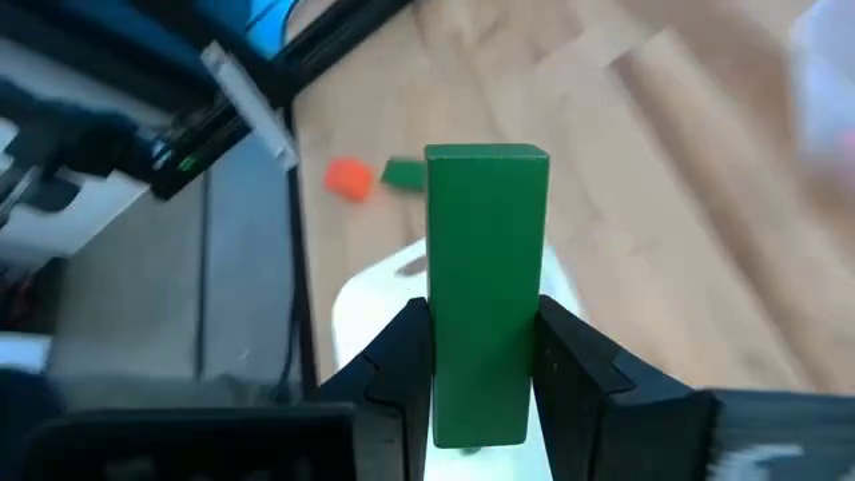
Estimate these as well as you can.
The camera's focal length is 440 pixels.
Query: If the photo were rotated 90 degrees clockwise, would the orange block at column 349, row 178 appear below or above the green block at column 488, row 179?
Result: above
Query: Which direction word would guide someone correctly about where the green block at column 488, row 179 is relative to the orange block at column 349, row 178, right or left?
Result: right
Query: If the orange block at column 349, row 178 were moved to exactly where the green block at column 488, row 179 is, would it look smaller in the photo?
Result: no
